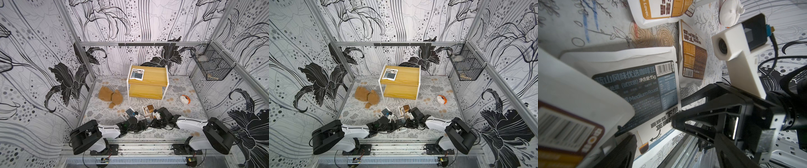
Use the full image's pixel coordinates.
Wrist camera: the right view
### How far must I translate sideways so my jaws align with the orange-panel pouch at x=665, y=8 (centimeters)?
1.0 centimeters to the left

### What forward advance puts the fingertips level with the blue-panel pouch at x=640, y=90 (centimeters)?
1.8 centimeters

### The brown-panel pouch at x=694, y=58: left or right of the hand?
right

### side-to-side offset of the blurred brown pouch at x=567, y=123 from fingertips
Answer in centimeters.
4.8 centimeters to the left

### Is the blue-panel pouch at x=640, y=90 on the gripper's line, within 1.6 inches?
no

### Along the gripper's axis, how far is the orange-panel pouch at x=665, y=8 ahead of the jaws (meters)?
0.065 meters

